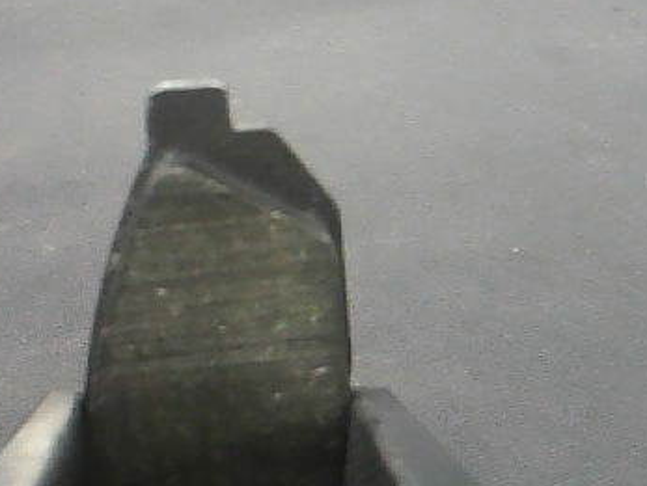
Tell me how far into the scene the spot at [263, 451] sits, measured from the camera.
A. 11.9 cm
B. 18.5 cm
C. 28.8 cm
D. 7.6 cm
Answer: A.
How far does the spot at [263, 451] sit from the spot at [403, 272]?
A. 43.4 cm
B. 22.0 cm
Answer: A.
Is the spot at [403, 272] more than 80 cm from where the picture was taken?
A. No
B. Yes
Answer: A.
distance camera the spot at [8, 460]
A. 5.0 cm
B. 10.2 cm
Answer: B.
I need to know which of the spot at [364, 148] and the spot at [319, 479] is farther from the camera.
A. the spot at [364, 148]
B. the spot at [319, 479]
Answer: A.
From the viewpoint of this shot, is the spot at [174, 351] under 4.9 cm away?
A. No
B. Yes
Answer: A.
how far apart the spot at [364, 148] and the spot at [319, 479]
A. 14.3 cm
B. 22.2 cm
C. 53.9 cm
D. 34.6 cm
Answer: C.
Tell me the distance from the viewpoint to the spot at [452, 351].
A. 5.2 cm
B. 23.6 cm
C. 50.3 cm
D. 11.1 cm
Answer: C.
